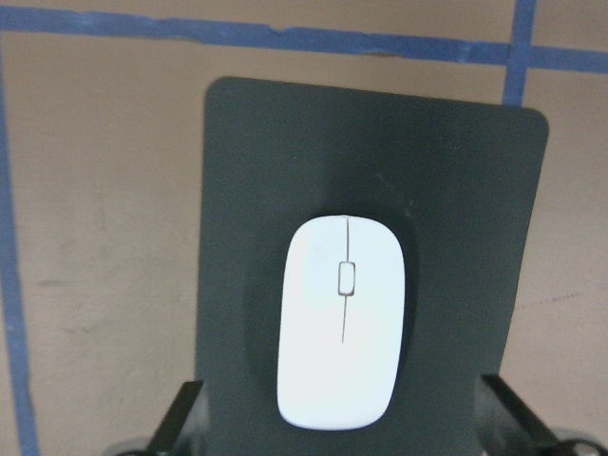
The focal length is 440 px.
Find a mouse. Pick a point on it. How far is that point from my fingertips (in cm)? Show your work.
Where the fingertips would meet: at (338, 387), depth ≈ 16.0 cm
Mouse: at (343, 304), depth ≈ 20.2 cm
Forward = object depth − fingertip depth = 20.2 − 16.0 = 4.2 cm
Right of the fingertips ≈ 0.5 cm
Down from the fingertips ≈ -2.3 cm
Distance = √(forward² + right² + down²) = √(4.2² + 0.5² + (-2.3)²) = 4.8 cm
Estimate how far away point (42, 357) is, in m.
0.23
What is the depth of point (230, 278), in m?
0.22
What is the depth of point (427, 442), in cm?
25.1
